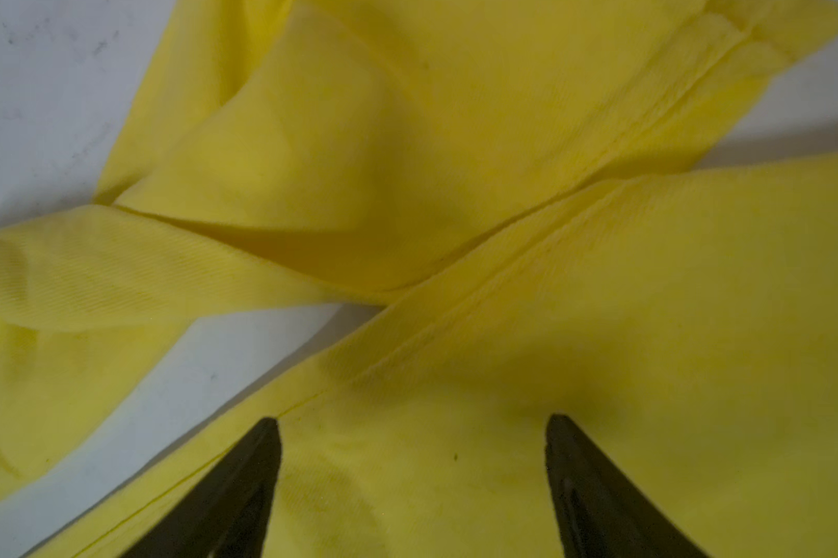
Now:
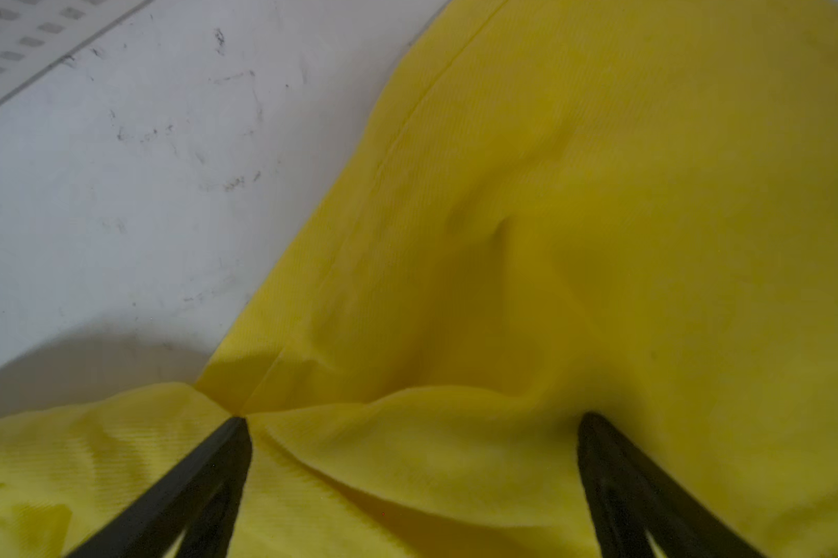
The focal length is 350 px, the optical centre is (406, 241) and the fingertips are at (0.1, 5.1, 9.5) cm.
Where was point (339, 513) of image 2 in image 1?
[168, 237]
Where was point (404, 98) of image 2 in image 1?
out of view
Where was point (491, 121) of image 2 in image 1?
out of view
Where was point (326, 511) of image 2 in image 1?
[159, 239]
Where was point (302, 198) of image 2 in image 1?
[150, 39]
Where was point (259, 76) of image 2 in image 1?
out of view
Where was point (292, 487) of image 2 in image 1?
[133, 237]
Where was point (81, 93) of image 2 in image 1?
out of view
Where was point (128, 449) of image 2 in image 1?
[7, 244]
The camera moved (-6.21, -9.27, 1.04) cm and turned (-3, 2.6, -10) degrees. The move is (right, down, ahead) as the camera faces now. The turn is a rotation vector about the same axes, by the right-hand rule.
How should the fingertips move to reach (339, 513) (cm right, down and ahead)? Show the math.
Match in image 1: (168, 237)
Lens distortion: small
With the camera's turn undone = (168, 237) rotated by (3, -2.6, 10) degrees = (149, 174)
Parallax in y = 174 − 513 = -339 px
Pixels from centre = 174 − 241 = -67 px
Depth = (focal length × move down − pixels from centre × move ahead) / parallax = (350 × (-9.27) − (-67) × 1.04) / (-339) = (-3244.5 − (-69.68)) / (-339) = -3174.82 / (-339) = 9.4 cm
Right of the camera ≈ -1.8 cm
Down from the camera ≈ 6.8 cm
Offset = (right, down, depth) − fingertips = (-1.8, 6.8, 9.4) − (0.1, 5.1, 9.5) = (-1.9, 1.7, -0.1) cm
If I closed now, would that point be between the fingertips? maybe
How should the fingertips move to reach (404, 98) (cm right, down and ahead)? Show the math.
Match in image 1: out of view, so can't triangulate
Depth ≈ 12.0 cm
Right of the camera ≈ -0.1 cm
Down from the camera ≈ -4.6 cm
Offset = (right, down, depth) − fingertips = (-0.1, -4.6, 12.0) − (0.1, 5.1, 9.5) = (-0.2, -9.7, 2.5) cm
If I closed now, would that point be between the fingertips? no
